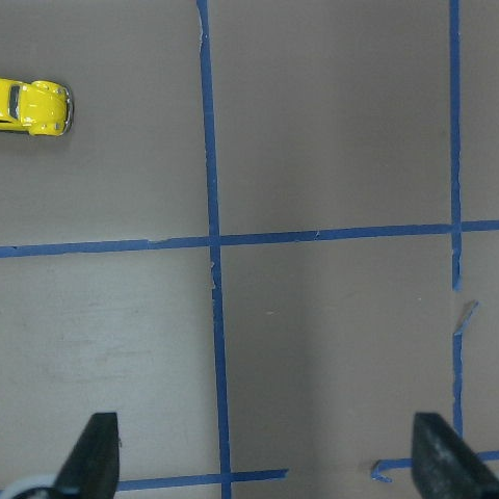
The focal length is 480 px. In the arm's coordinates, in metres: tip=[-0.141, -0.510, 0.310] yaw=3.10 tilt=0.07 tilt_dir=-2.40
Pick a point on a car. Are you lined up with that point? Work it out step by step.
Car: at (6, 104)
Spot straight below the gripper: (221, 291)
Offset right in the picture ≈ -0.190 m
Offset up in the picture ≈ 0.174 m
Picture right, in the arm's axes = (cos(yaw), sin(yaw)) = (cos(3.10), sin(3.10)) = (-0.999, 0.042)
Picture up, in the arm's axes = (-sin(yaw), cos(yaw)) = (-0.042, -0.999)
Move = offset right * picture right + offset up * picture up = -0.190 * (-0.999, 0.042) + 0.174 * (-0.042, -0.999) = (0.183, -0.182) m
Goal = tip + move = (-0.141, -0.510) + (0.183, -0.182) = (0.042, -0.692) m
Length of the move = sqrt(0.183^2 + (-0.182)^2) = 0.258 m
Lined up (within 0.02 m)? 0.258 >= 0.02, so no
